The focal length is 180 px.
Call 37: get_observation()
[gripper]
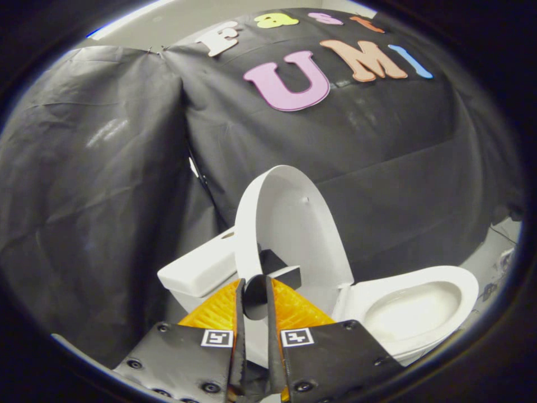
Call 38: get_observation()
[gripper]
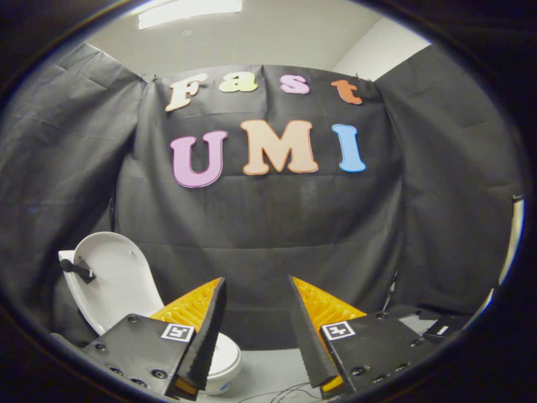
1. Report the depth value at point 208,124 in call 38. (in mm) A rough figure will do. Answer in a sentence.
The distance between the lens and point 208,124 in call 38 is 821 millimeters.
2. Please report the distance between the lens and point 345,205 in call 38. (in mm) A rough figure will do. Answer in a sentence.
From the lens, point 345,205 in call 38 is about 794 millimeters away.
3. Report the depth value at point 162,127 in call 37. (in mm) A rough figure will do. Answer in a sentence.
Point 162,127 in call 37 is at a depth of 518 millimeters.
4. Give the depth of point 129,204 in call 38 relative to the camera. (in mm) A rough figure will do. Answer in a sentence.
In camera coordinates, point 129,204 in call 38 has a depth of 750 millimeters.
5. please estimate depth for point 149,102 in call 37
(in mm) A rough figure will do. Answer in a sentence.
Point 149,102 in call 37 appears at a camera distance of 493 millimeters.
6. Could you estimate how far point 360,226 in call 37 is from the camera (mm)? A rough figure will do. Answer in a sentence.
Looking through the camera, point 360,226 in call 37 is about 641 millimeters away.
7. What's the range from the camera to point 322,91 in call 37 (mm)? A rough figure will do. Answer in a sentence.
The estimated depth of point 322,91 in call 37 from the camera is 555 millimeters.
